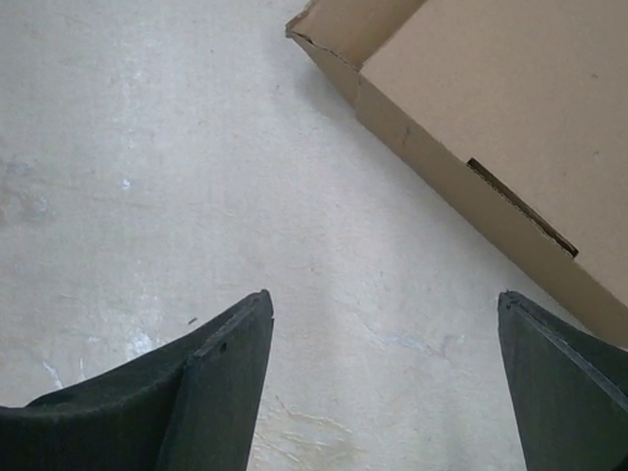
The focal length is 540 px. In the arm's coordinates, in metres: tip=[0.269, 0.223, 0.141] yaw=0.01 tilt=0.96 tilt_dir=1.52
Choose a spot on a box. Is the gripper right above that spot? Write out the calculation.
Box: at (611, 51)
Where the gripper would land: (366, 279)
Gap right in the image ~ 0.106 m
Gap up in the image ~ 0.102 m
Image right, in the arm's axes = (cos(yaw), sin(yaw)) = (cos(0.01), sin(0.01)) = (1.000, 0.010)
Image up, in the arm's axes = (-sin(yaw), cos(yaw)) = (-0.010, 1.000)
Move = gap right * image right + gap up * image up = 0.106 * (1.000, 0.010) + 0.102 * (-0.010, 1.000) = (0.105, 0.103) m
Target = tip + move = (0.269, 0.223) + (0.105, 0.103) = (0.374, 0.326) m
Length of the move = sqrt(0.105**2 + 0.103**2) = 0.147 m
Lined up (within 0.02 m)? 0.147 >= 0.02, so no
